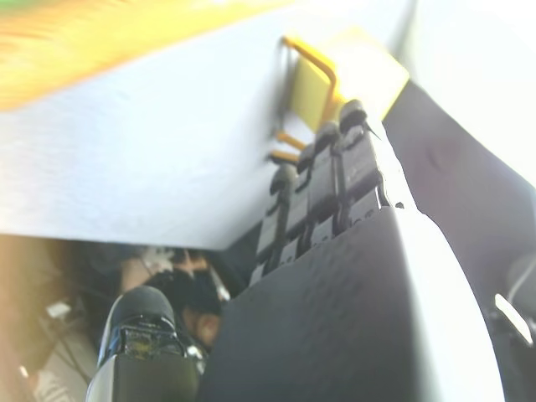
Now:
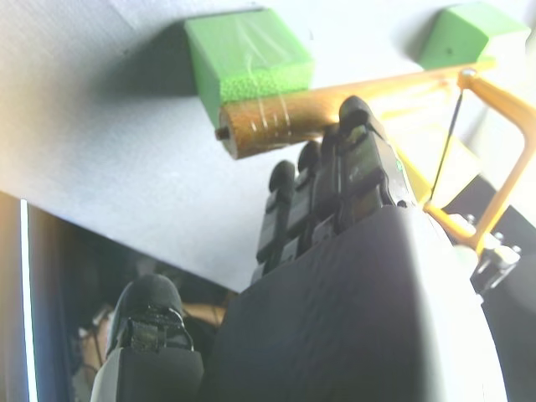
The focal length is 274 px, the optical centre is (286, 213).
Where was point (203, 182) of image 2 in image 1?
[71, 146]
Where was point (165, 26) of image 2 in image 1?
out of view
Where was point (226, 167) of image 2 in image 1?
[93, 122]
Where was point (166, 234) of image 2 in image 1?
[58, 213]
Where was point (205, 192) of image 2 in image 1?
[81, 156]
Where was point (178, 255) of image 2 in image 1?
[90, 229]
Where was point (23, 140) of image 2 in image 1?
out of view
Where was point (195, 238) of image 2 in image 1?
[101, 209]
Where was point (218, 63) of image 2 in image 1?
out of view
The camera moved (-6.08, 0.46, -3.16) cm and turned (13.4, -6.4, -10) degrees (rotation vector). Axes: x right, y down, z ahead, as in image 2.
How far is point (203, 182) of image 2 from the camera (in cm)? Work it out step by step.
In image 1: (71, 146)
Lens distortion: small
With the camera's turn undone = (71, 146) rotated by (-13.4, 6.4, 10) degrees = (131, 184)
Parallax in x = 131 - 203 = -72 px
Pixels from centre = 131 - 286 = -155 px
Depth = (focal length · move right - pixels from centre · move ahead) / parallax = (274 · (-6.08) - (-155) · (-3.16)) / (-72) = (-1665.92 - 489.8) / (-72) = -2155.72 / (-72) = 29.9 cm
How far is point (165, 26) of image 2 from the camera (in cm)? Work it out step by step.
In image 1: out of view, so can't triangulate
Depth by eye ≈ 17.0 cm
